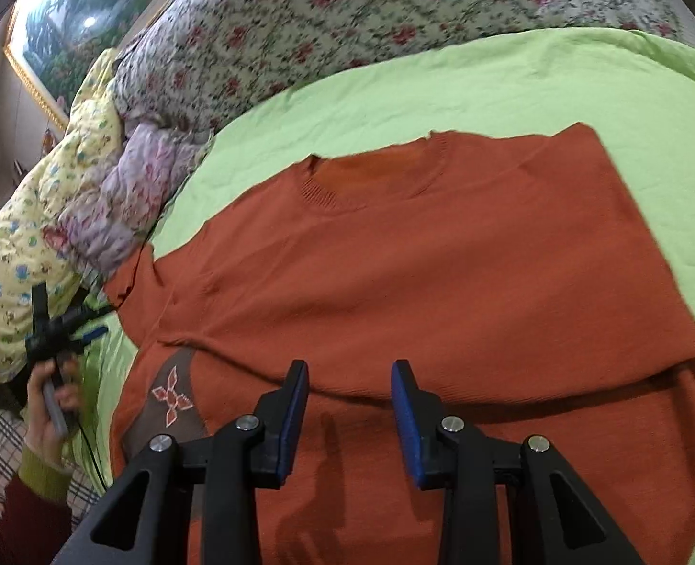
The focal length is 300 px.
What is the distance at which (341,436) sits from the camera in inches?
5.67

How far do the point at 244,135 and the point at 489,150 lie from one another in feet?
1.381

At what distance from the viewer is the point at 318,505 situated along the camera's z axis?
0.411 ft

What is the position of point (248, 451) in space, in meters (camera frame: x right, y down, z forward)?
(-0.027, 0.046, 0.068)

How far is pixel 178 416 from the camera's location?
0.197 m

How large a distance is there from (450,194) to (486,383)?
14.4cm

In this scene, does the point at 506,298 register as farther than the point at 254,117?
No

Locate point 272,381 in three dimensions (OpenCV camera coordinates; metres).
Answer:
(-0.048, 0.063, 0.177)

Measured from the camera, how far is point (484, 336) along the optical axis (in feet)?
0.428

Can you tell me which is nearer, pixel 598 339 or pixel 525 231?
pixel 598 339

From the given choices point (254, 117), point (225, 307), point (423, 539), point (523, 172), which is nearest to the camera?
point (423, 539)

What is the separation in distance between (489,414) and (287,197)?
0.267m

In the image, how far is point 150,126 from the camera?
494 mm

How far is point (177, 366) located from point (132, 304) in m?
0.234

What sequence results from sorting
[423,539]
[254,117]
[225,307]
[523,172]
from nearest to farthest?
1. [423,539]
2. [523,172]
3. [225,307]
4. [254,117]

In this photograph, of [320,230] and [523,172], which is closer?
[523,172]

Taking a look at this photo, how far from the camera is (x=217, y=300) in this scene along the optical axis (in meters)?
0.246

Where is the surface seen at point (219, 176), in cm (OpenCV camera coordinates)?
(-21.8, -18.2, 44.9)

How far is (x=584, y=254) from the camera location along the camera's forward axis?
0.123m

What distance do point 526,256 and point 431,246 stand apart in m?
0.062

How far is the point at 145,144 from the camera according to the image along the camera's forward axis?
0.477 m

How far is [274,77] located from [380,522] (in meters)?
0.601

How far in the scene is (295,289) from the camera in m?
0.207
